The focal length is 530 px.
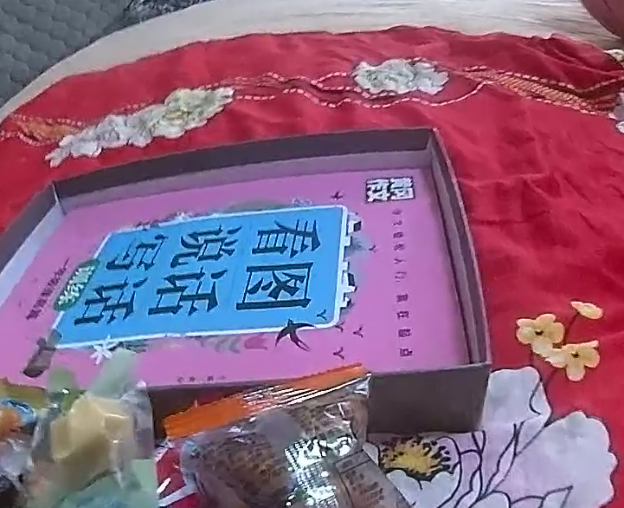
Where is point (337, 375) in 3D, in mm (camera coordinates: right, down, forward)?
(9, 41, 175)

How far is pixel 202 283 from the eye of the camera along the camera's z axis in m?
0.289

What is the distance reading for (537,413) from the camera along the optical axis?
18.8 cm

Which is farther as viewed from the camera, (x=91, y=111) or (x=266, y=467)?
(x=91, y=111)

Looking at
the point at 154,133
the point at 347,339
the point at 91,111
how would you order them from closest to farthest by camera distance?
the point at 347,339, the point at 154,133, the point at 91,111

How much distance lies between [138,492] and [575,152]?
1.192ft

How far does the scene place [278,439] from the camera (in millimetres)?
146

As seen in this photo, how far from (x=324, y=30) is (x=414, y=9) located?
23.8 cm

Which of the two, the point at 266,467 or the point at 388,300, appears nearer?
the point at 266,467

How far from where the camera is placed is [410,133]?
358 millimetres

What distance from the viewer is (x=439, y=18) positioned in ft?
2.525

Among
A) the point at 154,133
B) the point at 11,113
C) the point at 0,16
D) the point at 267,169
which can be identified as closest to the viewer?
the point at 267,169

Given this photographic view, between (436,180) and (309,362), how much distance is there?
0.548 feet

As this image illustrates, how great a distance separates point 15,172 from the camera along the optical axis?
0.506 metres

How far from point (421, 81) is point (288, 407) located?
425 millimetres

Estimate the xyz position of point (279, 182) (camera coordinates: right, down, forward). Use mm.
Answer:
(-23, -51, 377)

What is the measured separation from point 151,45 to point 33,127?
13.16 inches

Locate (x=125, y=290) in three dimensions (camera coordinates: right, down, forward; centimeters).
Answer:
(-10.9, 1.7, 29.8)

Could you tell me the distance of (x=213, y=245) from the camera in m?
0.321

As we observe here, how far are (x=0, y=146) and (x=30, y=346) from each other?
42.6cm

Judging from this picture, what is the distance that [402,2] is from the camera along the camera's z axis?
890mm

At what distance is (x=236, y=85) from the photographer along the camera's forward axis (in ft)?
1.829

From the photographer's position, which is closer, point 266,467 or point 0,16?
point 266,467
